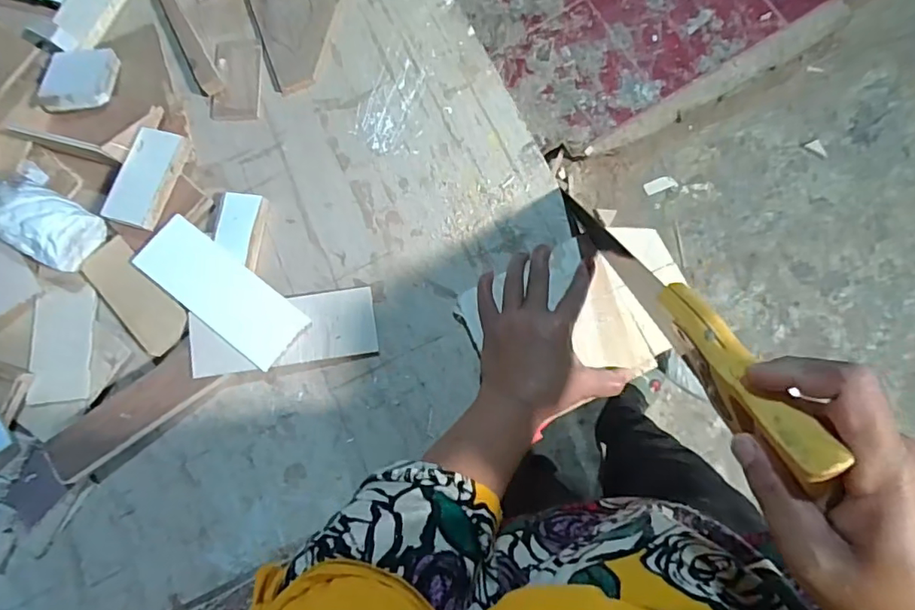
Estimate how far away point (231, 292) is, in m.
0.517
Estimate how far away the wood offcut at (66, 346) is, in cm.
53.8
